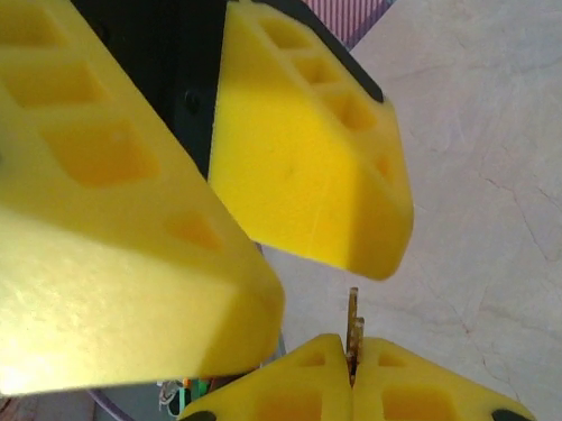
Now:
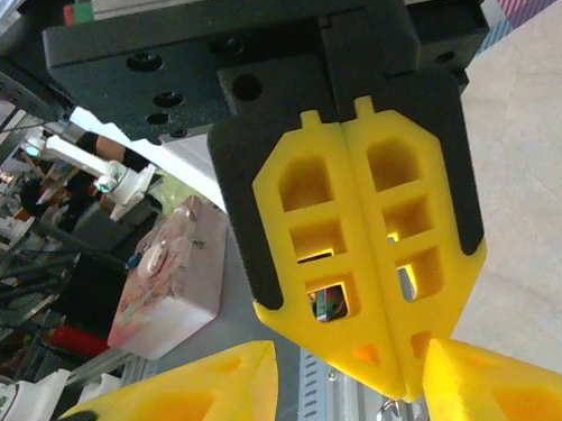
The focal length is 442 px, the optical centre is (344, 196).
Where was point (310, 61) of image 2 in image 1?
moved
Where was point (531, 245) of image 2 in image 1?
hidden
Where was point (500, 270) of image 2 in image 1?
[367, 293]
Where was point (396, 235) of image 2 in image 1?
moved
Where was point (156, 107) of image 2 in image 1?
moved
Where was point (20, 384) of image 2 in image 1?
out of view
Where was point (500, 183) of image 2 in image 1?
hidden
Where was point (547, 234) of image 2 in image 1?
hidden
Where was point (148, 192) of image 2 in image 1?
hidden
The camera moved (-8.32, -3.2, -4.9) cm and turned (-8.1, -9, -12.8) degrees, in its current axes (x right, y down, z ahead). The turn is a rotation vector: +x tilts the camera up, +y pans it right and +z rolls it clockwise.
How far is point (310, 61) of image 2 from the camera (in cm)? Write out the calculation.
Same point in image 1: it moved, so can't triangulate
Depth ~ 9.3 cm
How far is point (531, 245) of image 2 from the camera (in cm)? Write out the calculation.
Same point in image 1: hidden, so can't triangulate
Depth ~ 40.5 cm
